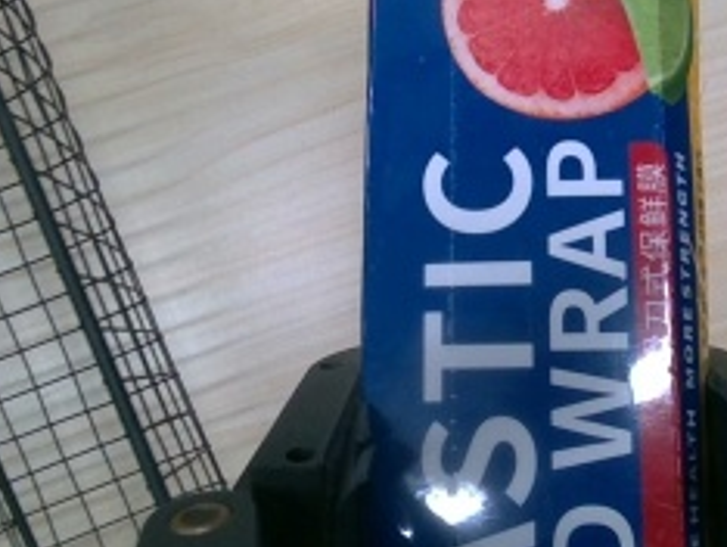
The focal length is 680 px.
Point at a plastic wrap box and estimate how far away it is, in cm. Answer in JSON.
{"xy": [526, 293], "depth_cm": 8.9}
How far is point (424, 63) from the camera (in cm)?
9.4
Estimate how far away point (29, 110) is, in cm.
25.1
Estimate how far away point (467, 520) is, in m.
0.085
